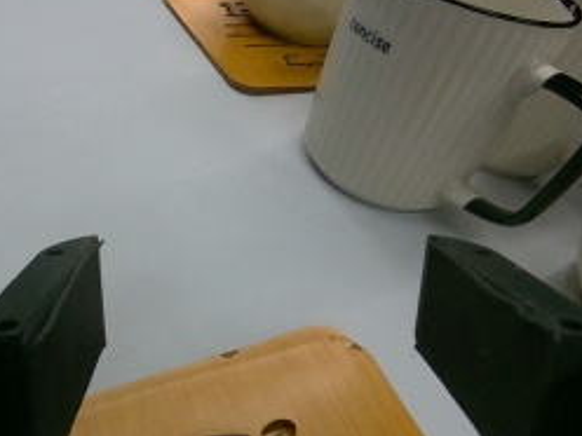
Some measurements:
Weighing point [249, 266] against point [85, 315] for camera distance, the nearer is point [85, 315].
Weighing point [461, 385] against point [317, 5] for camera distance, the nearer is point [461, 385].
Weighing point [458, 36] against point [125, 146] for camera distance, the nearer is point [458, 36].
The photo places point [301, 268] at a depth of 8.2 inches.
